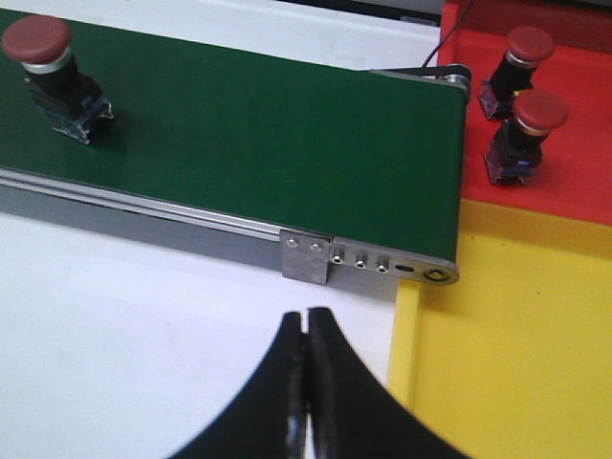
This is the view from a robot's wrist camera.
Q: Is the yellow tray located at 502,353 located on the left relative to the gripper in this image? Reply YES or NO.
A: NO
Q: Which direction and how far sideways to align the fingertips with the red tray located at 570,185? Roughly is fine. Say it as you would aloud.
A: right by twenty-two centimetres
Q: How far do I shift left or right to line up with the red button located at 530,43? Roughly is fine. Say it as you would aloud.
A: right by eighteen centimetres
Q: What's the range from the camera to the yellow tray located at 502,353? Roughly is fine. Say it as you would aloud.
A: thirty-three centimetres
